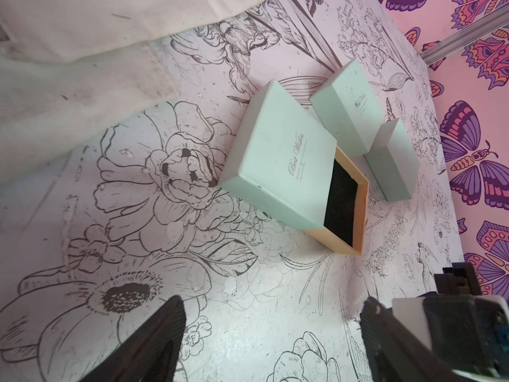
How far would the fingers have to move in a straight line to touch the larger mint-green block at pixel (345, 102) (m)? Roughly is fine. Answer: 0.23 m
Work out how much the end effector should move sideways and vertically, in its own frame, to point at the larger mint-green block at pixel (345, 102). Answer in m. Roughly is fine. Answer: right by 0.08 m; up by 0.06 m
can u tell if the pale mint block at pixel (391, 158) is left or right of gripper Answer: right
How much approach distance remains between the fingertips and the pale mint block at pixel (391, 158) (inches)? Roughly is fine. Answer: 9 in
